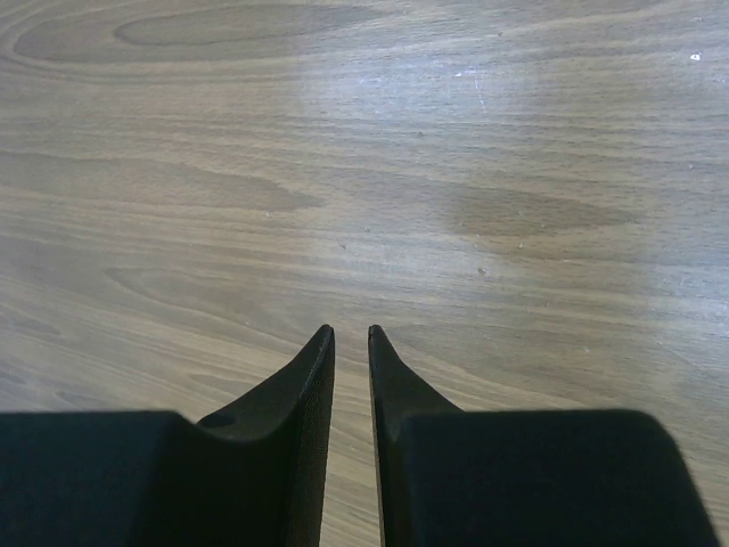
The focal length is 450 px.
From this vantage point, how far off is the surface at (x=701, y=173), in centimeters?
15.1 cm
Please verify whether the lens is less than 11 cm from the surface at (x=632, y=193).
No
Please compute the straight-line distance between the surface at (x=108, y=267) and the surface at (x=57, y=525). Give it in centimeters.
32.7 cm
